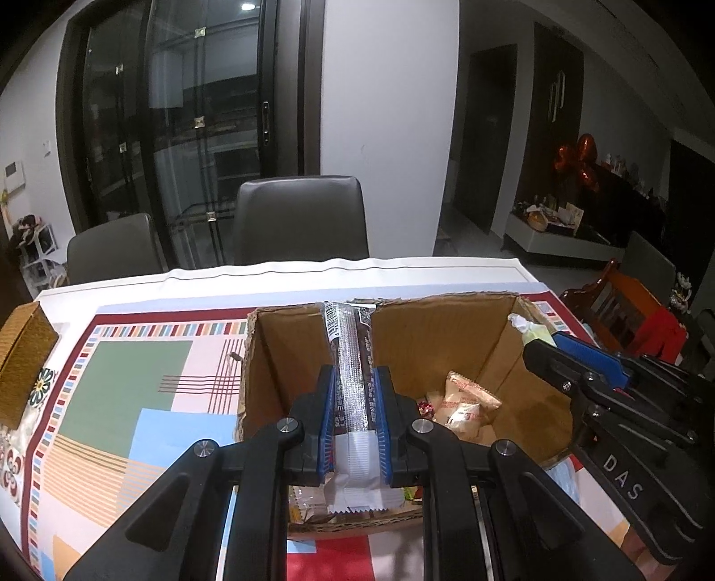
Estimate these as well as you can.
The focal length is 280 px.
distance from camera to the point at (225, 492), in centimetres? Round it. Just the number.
6

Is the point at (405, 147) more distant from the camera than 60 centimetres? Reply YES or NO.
YES

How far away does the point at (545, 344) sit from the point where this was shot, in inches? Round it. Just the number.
5

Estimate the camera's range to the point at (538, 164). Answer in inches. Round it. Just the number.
70

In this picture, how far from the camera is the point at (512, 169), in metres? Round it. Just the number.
1.98

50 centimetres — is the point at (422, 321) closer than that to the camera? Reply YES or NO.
YES

